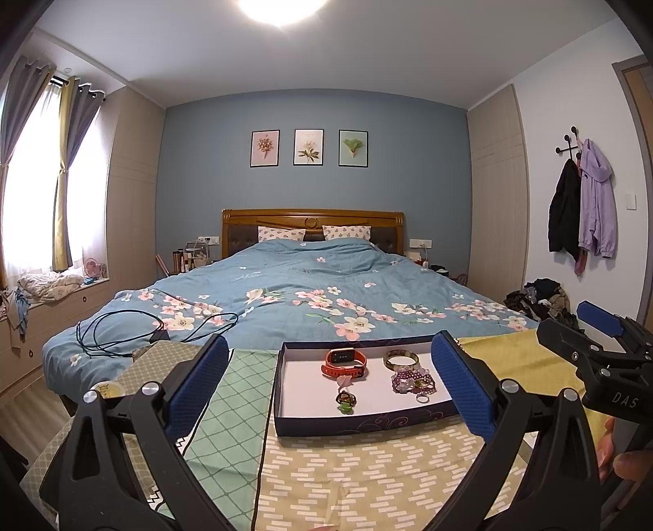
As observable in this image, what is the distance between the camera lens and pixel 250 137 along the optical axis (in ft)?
7.576

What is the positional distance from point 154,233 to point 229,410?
2.917 metres

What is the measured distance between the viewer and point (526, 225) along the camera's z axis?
1.616m

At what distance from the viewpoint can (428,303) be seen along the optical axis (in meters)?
1.016

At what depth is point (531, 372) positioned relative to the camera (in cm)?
29.9

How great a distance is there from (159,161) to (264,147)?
1.340 m

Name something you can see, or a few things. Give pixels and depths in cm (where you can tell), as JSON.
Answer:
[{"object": "small ring", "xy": [423, 400]}, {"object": "blue flowered quilt", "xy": [310, 298], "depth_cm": 88.2}, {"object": "shallow dark-blue box", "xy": [359, 424], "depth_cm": 23.3}, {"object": "gold bangle", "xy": [401, 358]}, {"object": "orange watch band", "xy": [345, 363]}, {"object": "green charm", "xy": [345, 402], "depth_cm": 28.3}]

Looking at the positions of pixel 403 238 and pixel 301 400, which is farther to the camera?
pixel 403 238

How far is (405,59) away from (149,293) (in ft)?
8.134

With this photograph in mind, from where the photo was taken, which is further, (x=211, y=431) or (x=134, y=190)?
(x=134, y=190)

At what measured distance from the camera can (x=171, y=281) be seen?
1.110 meters

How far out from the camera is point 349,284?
1.234m

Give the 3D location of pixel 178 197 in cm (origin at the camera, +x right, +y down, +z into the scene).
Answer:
(-167.2, -73.0, 237.2)

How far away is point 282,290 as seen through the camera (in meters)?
0.961

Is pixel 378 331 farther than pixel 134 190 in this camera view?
No

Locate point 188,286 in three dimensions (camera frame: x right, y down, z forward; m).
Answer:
(-0.696, 0.117, 1.101)

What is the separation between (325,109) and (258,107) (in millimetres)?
731

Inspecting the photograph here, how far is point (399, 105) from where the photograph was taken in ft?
7.532
